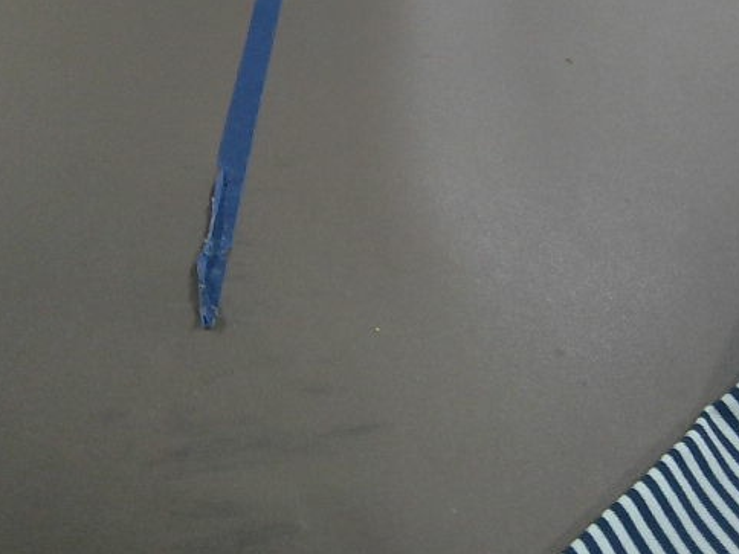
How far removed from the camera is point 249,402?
18.8cm

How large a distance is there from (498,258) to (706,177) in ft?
0.312

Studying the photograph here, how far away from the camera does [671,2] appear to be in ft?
1.047

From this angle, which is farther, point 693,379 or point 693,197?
point 693,197

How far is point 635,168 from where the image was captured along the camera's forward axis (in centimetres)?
25.8

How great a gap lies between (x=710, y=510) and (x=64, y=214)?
201 mm

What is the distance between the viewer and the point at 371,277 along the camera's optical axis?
0.704ft

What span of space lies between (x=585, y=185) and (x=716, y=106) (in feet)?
0.266

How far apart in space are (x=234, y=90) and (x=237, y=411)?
0.118m

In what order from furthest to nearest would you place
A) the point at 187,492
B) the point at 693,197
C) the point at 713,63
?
the point at 713,63, the point at 693,197, the point at 187,492

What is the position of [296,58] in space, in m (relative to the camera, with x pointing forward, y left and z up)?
(0.262, 0.026, 0.080)

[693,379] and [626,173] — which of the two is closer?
[693,379]

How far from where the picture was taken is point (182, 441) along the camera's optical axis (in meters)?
0.179

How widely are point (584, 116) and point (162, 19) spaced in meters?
0.160

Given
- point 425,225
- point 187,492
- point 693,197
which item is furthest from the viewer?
point 693,197

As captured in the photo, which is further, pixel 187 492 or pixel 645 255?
pixel 645 255

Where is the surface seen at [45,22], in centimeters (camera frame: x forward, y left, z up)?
(25.3, 11.4, 9.0)

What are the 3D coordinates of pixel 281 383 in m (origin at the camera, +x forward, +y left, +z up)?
(0.192, 0.024, -0.029)

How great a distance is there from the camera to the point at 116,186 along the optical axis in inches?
8.63

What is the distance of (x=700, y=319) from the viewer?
0.738ft

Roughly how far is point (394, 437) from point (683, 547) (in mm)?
80

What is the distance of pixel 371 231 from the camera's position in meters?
0.224

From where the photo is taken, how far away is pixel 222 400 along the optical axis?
18.7cm
